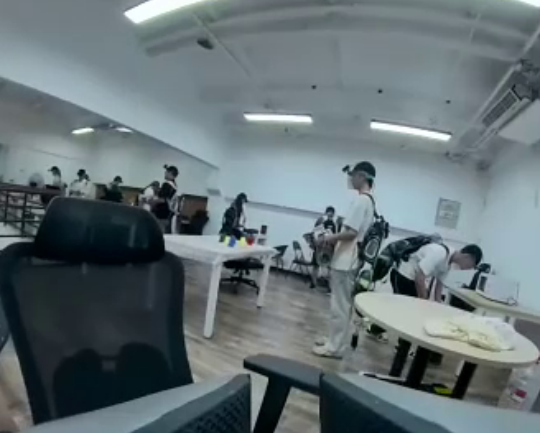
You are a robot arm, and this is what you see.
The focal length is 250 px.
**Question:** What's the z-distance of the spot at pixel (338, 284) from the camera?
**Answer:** About 2.30 m.

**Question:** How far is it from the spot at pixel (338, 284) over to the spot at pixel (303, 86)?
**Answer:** About 4.09 m.

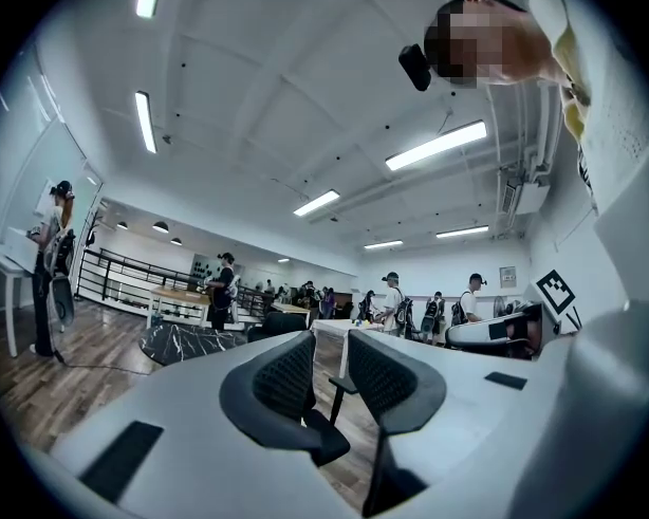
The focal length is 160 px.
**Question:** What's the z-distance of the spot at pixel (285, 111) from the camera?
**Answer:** About 2.21 m.

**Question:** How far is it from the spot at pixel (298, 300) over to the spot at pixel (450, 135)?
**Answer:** About 6.48 m.

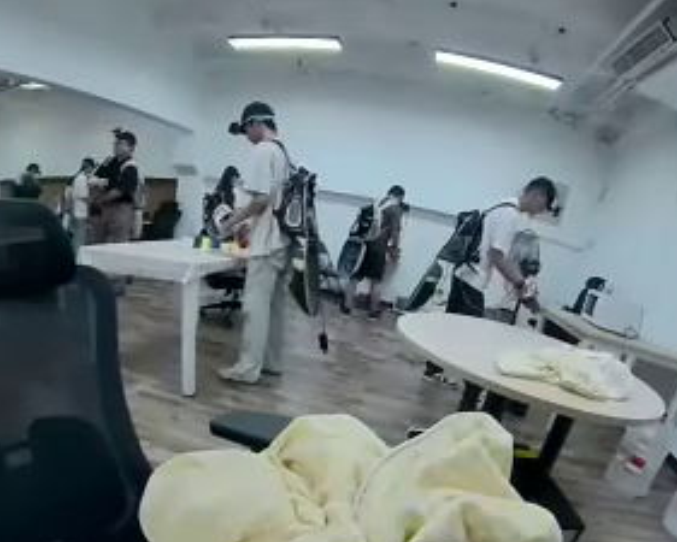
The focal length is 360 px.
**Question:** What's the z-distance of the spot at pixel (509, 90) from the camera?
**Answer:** About 5.16 m.

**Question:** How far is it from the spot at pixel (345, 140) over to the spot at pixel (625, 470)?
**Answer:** About 5.75 m.

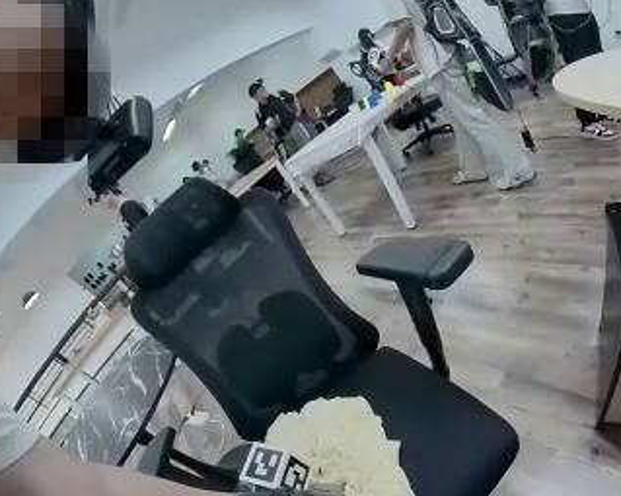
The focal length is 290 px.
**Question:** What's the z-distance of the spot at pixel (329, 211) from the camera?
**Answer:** About 3.12 m.

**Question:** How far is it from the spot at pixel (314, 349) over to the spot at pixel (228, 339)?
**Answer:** About 0.25 m.

